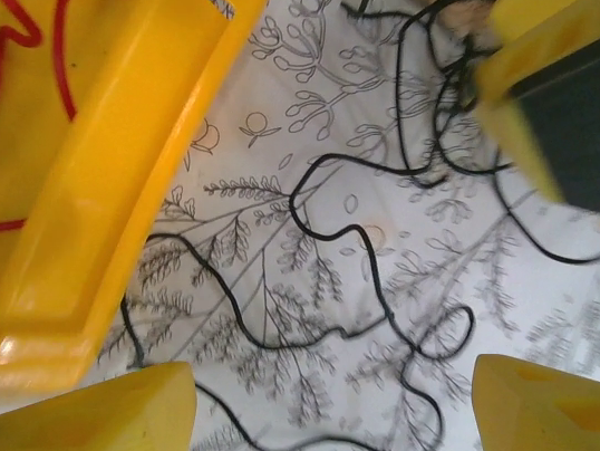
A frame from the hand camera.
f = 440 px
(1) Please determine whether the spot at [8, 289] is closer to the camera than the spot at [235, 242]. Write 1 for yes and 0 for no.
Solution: 1
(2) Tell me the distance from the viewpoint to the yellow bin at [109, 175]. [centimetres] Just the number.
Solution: 10.3
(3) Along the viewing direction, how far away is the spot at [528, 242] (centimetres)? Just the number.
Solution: 15.3
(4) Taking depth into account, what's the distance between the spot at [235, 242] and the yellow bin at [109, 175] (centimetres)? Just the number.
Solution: 5.2
